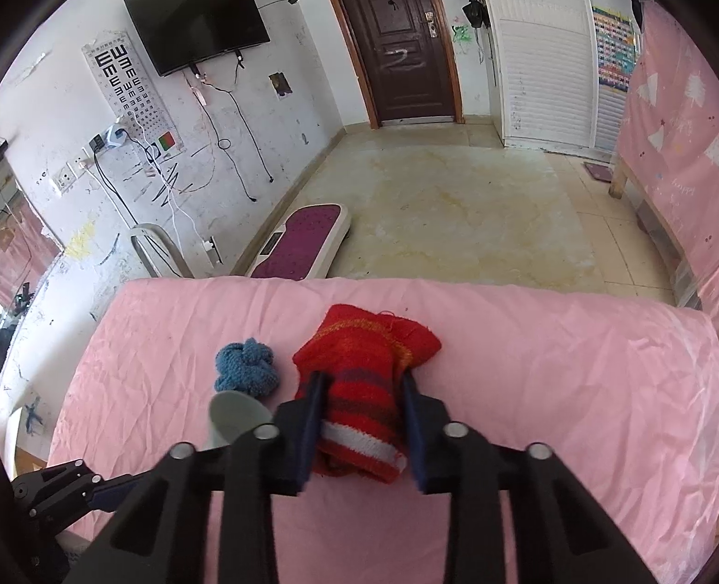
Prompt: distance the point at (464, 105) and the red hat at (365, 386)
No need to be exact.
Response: About 110 inches.

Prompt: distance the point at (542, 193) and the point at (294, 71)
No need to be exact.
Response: About 76 inches.

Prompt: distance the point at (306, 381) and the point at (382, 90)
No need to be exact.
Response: About 110 inches.

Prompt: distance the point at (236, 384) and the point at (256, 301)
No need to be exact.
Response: About 3 inches.

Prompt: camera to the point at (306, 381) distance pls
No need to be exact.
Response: About 4 inches.

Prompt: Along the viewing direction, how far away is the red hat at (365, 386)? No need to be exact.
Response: About 4 inches.

